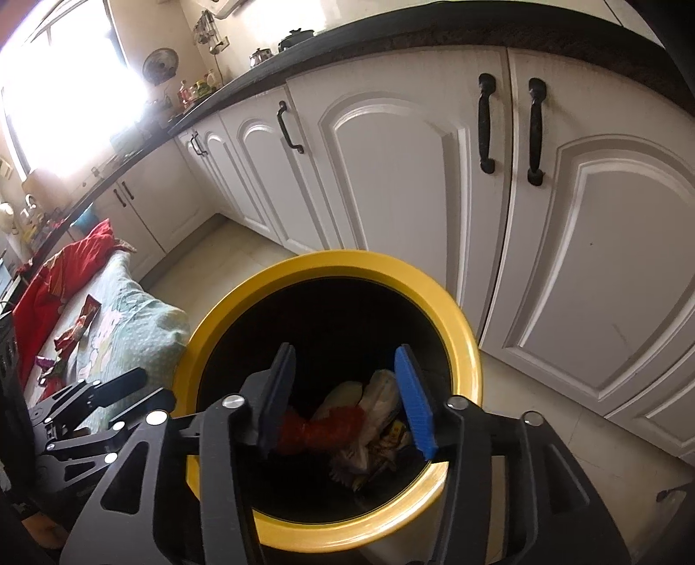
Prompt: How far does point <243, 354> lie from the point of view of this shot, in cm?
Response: 28.6 centimeters

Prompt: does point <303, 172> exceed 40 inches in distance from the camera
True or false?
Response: False

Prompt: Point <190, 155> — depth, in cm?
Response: 112.5 centimeters

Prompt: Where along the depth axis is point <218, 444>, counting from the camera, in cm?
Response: 5.5 centimeters

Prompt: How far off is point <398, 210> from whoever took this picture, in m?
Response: 0.459 meters

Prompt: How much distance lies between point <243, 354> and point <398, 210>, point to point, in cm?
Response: 34.7 centimeters

